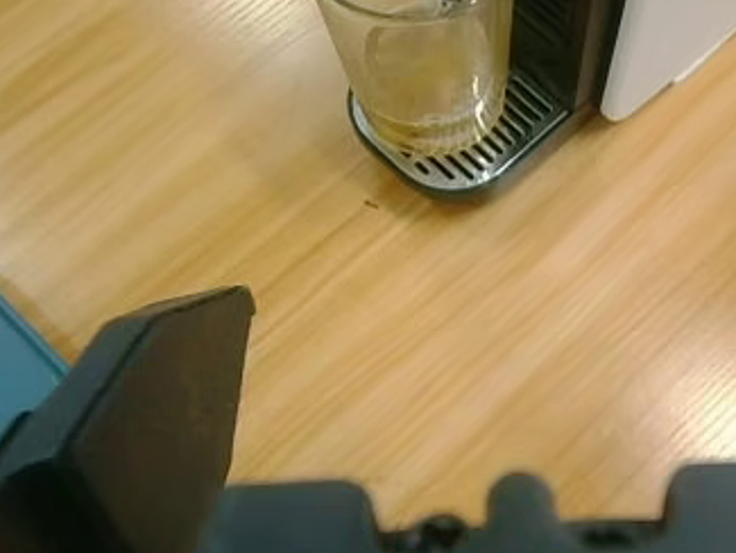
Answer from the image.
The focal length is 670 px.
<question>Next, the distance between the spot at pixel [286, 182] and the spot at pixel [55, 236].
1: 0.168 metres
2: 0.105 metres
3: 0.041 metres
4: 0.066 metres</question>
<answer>2</answer>
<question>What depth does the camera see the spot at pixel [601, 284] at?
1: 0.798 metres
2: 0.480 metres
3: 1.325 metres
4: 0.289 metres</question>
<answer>4</answer>
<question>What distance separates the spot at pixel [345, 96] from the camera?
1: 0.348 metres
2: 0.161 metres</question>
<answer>1</answer>
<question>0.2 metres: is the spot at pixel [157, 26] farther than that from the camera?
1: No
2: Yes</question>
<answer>2</answer>
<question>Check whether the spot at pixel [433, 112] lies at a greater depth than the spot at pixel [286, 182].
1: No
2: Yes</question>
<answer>1</answer>
